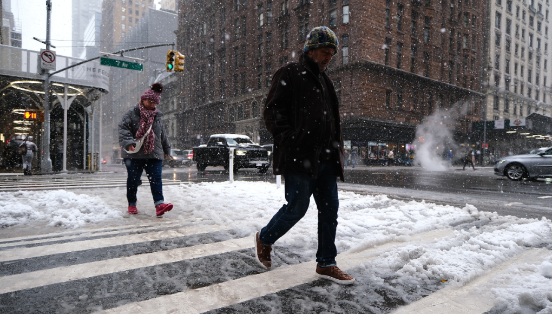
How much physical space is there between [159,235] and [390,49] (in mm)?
35726

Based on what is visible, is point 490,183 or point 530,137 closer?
point 490,183

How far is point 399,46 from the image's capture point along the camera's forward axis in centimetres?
3622

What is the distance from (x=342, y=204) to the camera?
19.1 ft

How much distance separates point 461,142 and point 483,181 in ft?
110

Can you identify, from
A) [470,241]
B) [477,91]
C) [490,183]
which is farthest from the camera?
[477,91]

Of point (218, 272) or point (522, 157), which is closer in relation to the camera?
point (218, 272)

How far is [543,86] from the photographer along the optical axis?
6294 cm

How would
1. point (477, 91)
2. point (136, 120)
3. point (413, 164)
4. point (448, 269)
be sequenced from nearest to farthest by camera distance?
point (448, 269), point (136, 120), point (413, 164), point (477, 91)

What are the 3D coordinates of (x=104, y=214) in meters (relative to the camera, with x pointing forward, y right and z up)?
(5.02, -2.43, -0.81)

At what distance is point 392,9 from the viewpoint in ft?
115

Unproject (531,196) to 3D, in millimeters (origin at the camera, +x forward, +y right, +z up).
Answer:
(8648, 6251, -959)

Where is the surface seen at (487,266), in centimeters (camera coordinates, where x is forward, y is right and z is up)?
(285, 171, -88)

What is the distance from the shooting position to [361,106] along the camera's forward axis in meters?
32.7

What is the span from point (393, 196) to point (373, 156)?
27.8 meters

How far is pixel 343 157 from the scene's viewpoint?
2750 millimetres

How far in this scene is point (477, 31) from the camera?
4450cm

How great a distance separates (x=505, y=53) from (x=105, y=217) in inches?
2433

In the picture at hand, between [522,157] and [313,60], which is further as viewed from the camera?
[522,157]

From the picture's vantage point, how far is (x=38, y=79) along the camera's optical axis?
17516 millimetres

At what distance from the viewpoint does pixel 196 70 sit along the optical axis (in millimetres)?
55000

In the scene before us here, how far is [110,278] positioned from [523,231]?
13.9 ft

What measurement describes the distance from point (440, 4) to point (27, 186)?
43.3 metres
